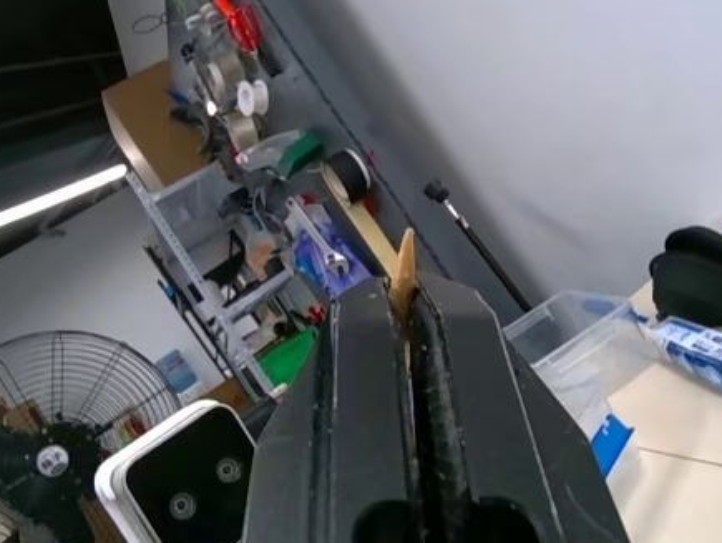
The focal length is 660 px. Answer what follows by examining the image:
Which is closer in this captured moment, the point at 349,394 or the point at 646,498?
the point at 349,394

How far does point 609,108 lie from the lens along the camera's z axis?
0.874m

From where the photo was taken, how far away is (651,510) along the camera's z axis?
1.482 ft

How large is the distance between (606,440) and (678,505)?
5.9cm

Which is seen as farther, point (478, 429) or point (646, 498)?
point (646, 498)

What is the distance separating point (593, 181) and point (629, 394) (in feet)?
1.532

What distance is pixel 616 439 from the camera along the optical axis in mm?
466

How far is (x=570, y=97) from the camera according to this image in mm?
927

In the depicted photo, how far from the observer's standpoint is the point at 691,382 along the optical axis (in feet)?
1.881

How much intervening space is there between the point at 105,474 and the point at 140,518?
1.8 centimetres

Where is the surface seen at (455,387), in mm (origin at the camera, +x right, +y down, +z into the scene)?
(10, 12, 68)

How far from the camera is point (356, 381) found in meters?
0.068

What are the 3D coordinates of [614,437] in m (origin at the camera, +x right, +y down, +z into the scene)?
(0.181, 0.118, 0.467)

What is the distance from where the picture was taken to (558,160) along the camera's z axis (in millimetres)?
1040

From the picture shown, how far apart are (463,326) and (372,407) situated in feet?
0.057

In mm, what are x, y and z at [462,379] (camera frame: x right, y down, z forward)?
(11, 11, 69)

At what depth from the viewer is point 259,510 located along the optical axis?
6.1cm

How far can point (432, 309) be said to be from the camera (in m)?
0.081

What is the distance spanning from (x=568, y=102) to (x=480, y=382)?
94.8cm

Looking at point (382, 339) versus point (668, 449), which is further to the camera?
point (668, 449)
